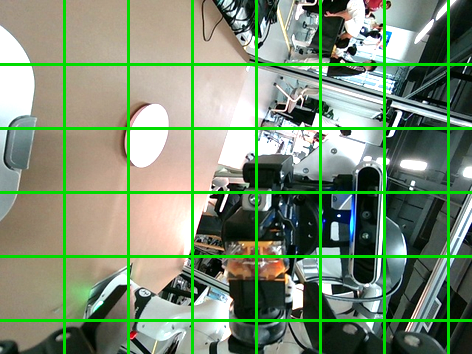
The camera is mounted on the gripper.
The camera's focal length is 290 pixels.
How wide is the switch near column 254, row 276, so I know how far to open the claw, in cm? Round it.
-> 2cm
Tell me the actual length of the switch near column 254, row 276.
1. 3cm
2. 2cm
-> 1
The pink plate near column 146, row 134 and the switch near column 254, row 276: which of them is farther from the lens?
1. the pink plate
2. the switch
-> 1
